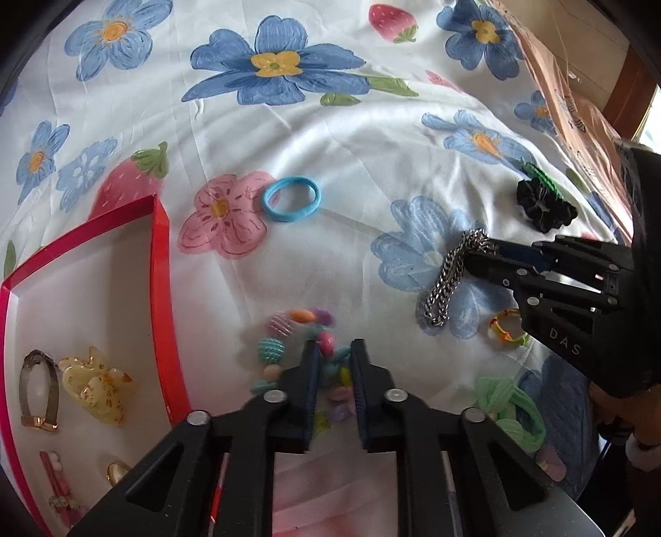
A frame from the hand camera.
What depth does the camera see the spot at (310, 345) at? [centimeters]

Approximately 11.2 cm

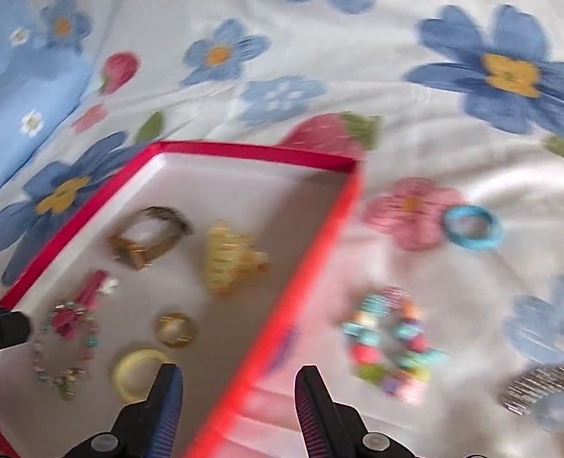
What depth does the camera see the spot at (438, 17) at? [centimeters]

Approximately 41.5 cm

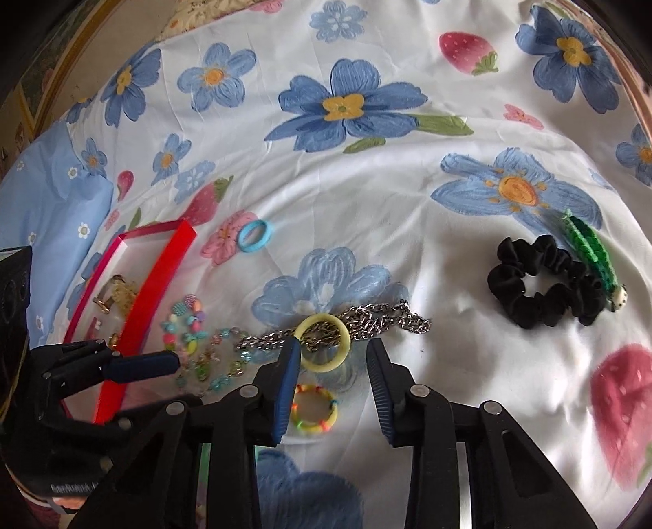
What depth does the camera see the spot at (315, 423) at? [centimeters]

Approximately 11.7 cm

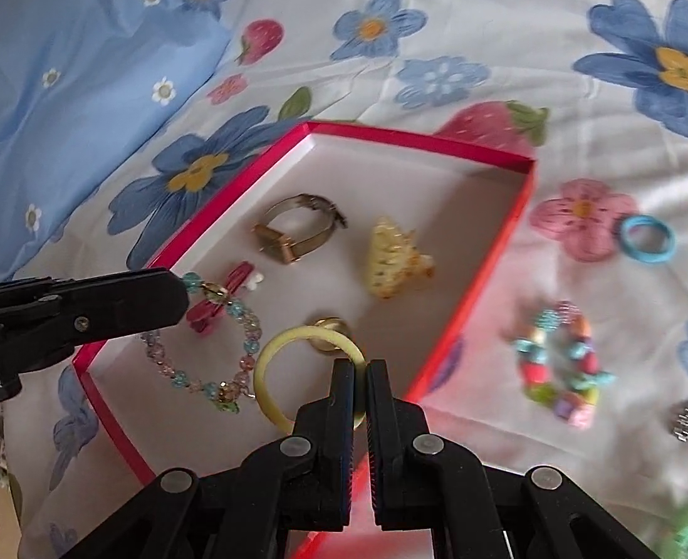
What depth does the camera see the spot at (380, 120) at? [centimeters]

Approximately 40.1 cm

